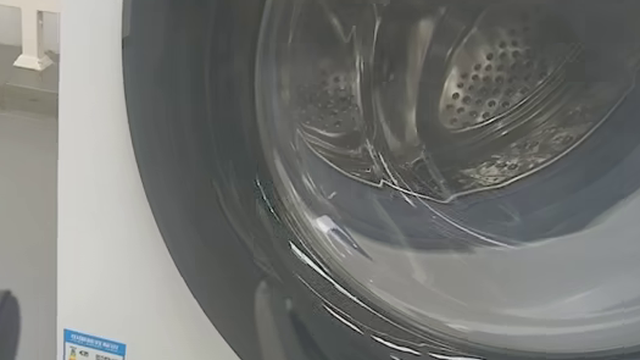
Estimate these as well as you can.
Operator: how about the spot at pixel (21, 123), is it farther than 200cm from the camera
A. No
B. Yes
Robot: A.
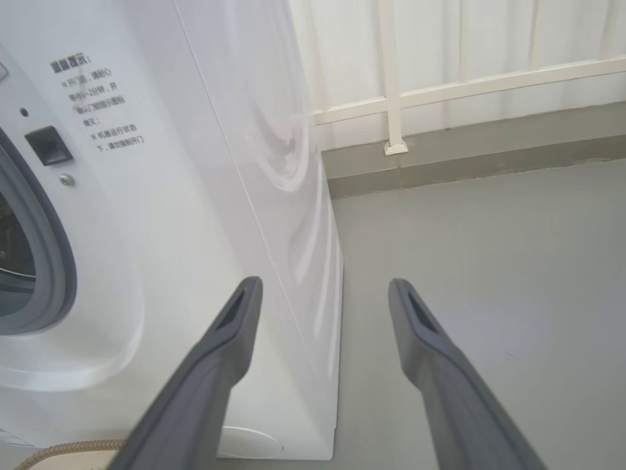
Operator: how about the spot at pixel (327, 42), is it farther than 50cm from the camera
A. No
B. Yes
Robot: B.
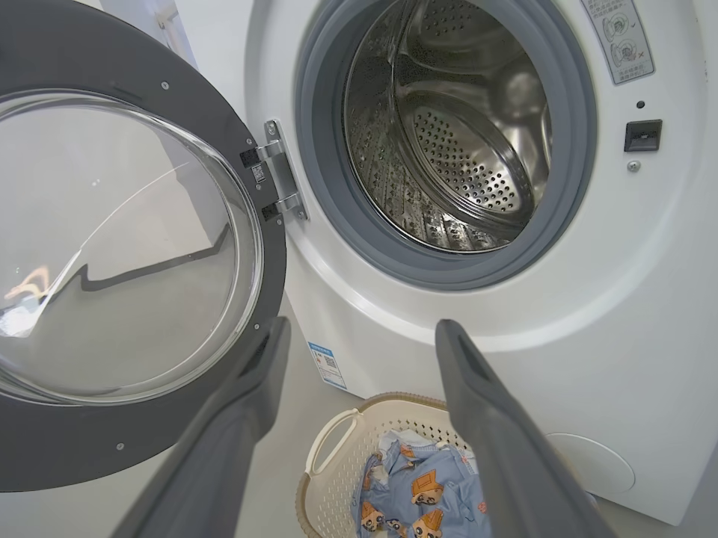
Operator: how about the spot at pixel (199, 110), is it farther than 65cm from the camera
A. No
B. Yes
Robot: A.
